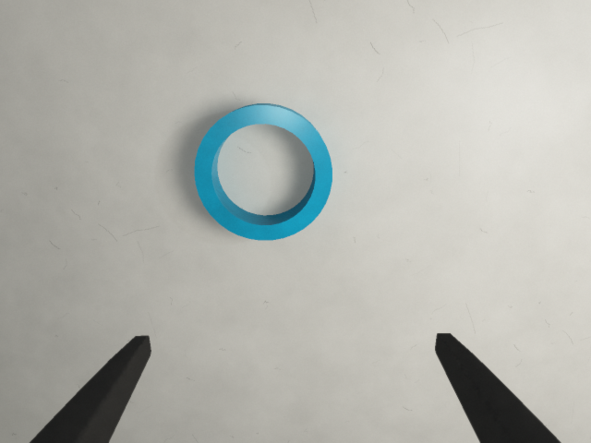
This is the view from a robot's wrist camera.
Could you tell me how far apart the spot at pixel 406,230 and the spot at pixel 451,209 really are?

3.9 cm.

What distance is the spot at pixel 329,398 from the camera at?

38.9 cm.

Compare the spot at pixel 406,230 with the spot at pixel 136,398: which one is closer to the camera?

The spot at pixel 406,230.

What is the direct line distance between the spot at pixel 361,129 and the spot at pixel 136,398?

33.1 cm.

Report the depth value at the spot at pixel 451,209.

32.4 cm.

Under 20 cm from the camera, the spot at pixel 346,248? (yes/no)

No.

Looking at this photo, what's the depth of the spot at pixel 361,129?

30.1 cm.

